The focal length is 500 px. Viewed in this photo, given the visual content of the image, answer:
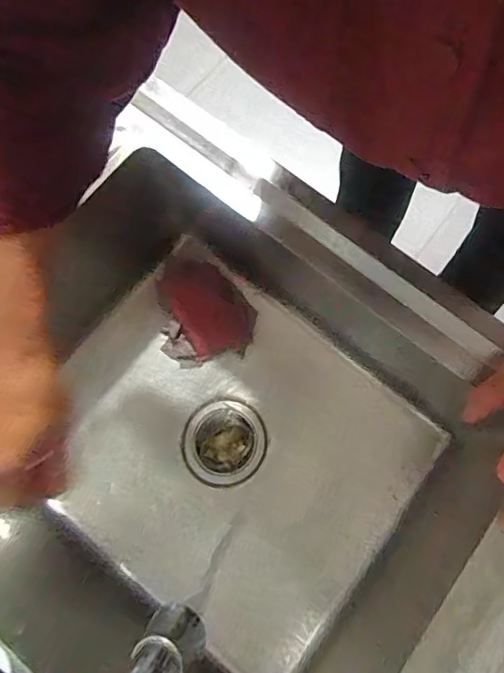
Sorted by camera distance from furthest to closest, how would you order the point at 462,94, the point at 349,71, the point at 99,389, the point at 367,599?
the point at 99,389, the point at 367,599, the point at 349,71, the point at 462,94

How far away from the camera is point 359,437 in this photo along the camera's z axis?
0.700 metres

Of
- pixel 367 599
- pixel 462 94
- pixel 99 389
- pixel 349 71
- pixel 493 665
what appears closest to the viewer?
pixel 462 94

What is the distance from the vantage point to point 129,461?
2.330ft

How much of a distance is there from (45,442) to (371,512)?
0.437 meters

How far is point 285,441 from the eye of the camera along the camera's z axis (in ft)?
2.336

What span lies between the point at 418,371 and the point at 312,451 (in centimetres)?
18.6

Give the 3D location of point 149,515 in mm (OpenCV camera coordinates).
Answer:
(-130, 230, 698)

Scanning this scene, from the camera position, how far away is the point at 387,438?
0.690 metres

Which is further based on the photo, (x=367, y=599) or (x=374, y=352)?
(x=374, y=352)

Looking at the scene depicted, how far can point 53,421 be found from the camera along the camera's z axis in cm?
40.7

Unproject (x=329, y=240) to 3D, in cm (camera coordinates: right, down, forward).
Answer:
(8.2, -10.1, 51.5)

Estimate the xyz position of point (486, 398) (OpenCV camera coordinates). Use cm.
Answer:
(20.4, 5.3, 42.9)

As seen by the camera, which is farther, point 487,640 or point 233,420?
point 233,420

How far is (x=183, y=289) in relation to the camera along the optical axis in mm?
707

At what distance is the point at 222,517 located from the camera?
27.40 inches

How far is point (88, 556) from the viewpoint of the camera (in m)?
0.686

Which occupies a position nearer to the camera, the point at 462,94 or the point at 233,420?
the point at 462,94

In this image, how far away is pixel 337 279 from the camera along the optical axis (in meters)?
0.518

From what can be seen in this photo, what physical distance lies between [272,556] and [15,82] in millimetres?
601

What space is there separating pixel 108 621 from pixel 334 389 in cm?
39.7

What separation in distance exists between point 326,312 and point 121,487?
0.365 m

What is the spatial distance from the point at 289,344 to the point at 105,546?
0.349m
